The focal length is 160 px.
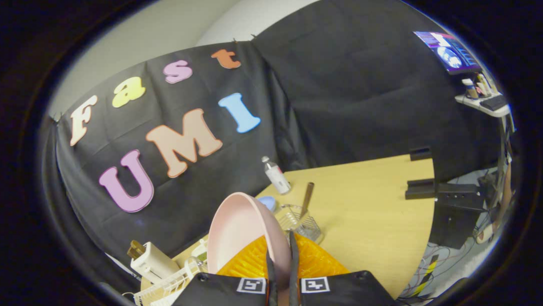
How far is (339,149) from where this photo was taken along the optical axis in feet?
3.534

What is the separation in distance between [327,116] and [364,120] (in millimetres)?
261

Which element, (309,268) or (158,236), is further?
(158,236)

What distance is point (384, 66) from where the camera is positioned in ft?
1.989

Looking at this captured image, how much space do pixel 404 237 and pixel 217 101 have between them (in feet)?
3.830

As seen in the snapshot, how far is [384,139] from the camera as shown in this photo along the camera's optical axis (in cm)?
80.4

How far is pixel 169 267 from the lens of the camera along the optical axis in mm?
331

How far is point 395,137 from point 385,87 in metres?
0.337

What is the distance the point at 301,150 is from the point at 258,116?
1.405 feet

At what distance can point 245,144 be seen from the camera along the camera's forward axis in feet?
3.392

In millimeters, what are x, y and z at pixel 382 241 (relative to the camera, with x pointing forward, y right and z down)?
(204, 202, 179)

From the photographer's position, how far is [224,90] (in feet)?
3.445

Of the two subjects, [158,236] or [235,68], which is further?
[235,68]

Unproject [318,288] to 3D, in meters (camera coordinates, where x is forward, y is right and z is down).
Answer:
(0.051, 0.022, 0.076)

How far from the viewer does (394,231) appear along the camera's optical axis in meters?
0.206

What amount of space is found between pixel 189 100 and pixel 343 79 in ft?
3.151

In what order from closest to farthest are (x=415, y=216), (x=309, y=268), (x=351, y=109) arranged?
(x=309, y=268)
(x=415, y=216)
(x=351, y=109)

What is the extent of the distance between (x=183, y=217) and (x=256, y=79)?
3.933 feet

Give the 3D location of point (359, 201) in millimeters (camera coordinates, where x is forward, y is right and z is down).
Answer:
(368, 232, 141)

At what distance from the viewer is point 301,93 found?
109.7 centimetres

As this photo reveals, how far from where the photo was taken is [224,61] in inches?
43.35

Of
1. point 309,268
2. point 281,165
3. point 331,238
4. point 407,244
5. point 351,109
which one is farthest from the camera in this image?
point 281,165

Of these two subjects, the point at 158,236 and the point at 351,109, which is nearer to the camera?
the point at 158,236
